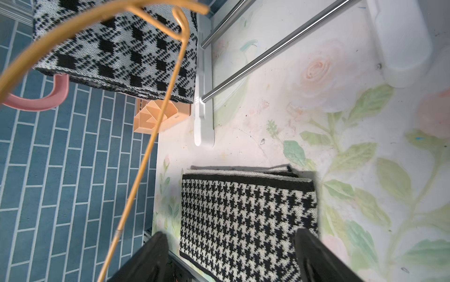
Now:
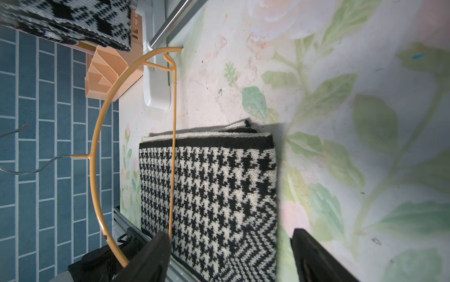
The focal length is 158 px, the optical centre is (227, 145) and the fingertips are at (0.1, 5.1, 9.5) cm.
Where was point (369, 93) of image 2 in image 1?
[387, 158]
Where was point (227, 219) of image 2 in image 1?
[274, 246]
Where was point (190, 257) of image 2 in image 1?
[235, 281]
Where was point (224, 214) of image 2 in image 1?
[271, 242]
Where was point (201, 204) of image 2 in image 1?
[247, 232]
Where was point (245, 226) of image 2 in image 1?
[292, 254]
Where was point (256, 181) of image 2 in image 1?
[301, 216]
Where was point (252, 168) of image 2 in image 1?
[296, 205]
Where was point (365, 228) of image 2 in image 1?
[395, 259]
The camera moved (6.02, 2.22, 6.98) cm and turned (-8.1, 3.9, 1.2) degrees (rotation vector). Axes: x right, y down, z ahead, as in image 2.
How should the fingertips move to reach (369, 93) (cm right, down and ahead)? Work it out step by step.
Match in image 1: (387, 158)
Lens distortion: small, but non-square pixels can throw off triangulation
Estimated depth ≈ 13.0 cm
Right of the camera ≈ 11.7 cm
Down from the camera ≈ -4.1 cm
Offset = (right, down, depth) - fingertips = (11.7, -4.1, 13.0) - (0.1, 5.1, 9.5) = (11.6, -9.2, 3.5) cm
Would closing now pinch that exact spot? no
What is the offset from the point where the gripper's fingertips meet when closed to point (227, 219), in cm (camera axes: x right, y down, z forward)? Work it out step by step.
Match in image 1: (274, 246)
Lens distortion: small
With the camera's turn undone = (274, 246) rotated by (8.1, -3.9, -1.2) degrees = (261, 215)
Disparity in x = 261 - 227 = 34 px
Pixels from centre = 261 - 227 = 34 px
Depth = (focal length * move right - pixels from centre * move ahead) / disparity = (158 * 6.02 - 34 * 6.98) / 34 = (951.16 - 237.32) / 34 = 713.84 / 34 = 21.0 cm
Right of the camera ≈ 0.1 cm
Down from the camera ≈ 9.1 cm
Offset = (right, down, depth) - fingertips = (0.1, 9.1, 21.0) - (0.1, 5.1, 9.5) = (0.0, 4.0, 11.5) cm
Would closing now pinch that exact spot? no
